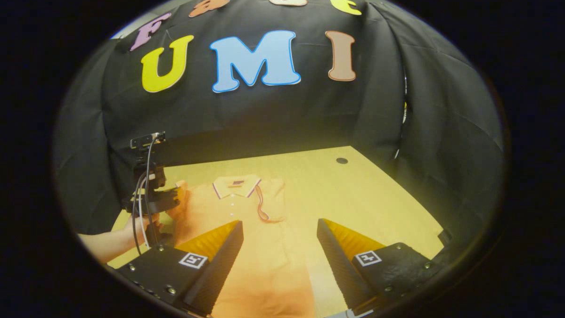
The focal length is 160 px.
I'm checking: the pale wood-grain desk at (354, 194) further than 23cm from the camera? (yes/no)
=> Yes
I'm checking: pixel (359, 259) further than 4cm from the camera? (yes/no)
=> Yes
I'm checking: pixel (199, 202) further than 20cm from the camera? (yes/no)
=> Yes
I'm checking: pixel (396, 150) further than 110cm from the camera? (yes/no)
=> No
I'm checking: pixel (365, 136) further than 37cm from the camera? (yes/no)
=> Yes
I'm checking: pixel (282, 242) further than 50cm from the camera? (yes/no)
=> No
